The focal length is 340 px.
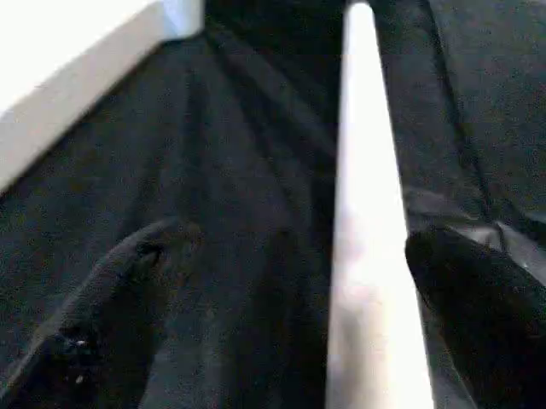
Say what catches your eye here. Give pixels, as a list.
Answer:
- loose white tapered leg (368, 212)

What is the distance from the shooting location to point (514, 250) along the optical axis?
0.170 metres

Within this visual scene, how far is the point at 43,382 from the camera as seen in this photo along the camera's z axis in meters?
0.050

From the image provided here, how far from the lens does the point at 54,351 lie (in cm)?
5.3

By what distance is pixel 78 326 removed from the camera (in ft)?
0.186

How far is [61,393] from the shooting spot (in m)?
0.051

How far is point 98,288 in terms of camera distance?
0.064m

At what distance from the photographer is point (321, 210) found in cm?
17.7

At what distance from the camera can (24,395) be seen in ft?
0.160
